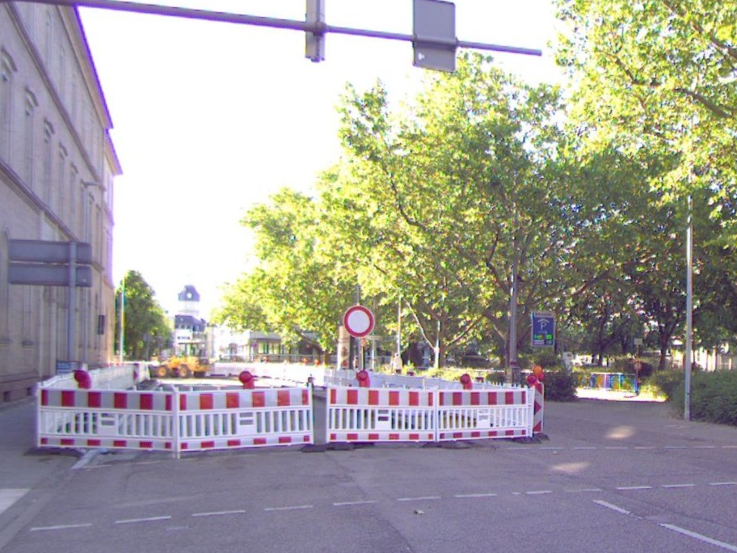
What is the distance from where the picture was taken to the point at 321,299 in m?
75.3

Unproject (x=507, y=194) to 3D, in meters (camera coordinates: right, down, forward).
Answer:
(5.31, -3.03, 30.26)

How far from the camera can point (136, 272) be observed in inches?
3299

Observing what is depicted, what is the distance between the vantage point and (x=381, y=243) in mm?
44239

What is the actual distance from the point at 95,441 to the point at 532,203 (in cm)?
2248

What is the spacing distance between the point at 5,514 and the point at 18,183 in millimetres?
17371

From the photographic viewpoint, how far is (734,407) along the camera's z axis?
1905 centimetres

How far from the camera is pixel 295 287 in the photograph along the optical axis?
69559 millimetres

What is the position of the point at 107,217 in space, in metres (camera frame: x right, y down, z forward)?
(-16.25, -3.45, 56.52)

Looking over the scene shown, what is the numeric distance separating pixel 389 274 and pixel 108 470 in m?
32.4

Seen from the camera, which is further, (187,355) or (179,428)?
(187,355)

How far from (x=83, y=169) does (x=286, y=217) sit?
121 ft

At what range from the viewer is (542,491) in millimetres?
9129

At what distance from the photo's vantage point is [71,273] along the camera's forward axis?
21985mm

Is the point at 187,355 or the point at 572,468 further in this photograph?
the point at 187,355

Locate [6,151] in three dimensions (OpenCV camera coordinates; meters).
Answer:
(-9.30, -3.06, 23.91)

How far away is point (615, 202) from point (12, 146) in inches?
811

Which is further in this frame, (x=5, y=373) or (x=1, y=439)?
(x=5, y=373)

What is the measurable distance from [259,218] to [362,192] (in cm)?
4388

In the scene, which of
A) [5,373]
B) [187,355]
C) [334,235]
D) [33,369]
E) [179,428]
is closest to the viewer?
[179,428]

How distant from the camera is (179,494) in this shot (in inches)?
382

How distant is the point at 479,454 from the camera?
42.0ft

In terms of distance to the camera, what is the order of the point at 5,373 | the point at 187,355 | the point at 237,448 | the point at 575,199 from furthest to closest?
1. the point at 187,355
2. the point at 575,199
3. the point at 5,373
4. the point at 237,448
